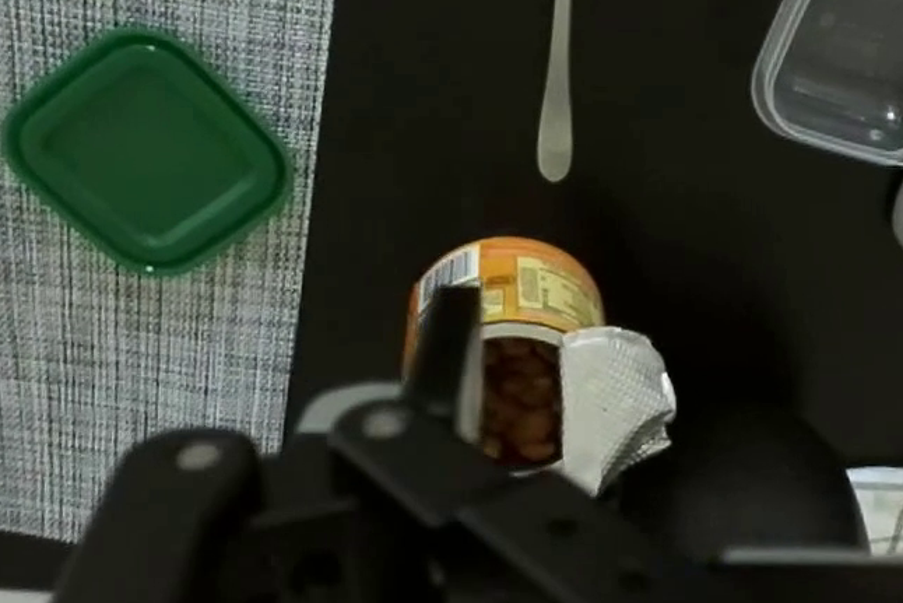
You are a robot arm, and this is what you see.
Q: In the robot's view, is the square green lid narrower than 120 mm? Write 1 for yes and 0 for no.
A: 1
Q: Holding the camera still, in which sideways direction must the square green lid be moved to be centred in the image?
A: Right.
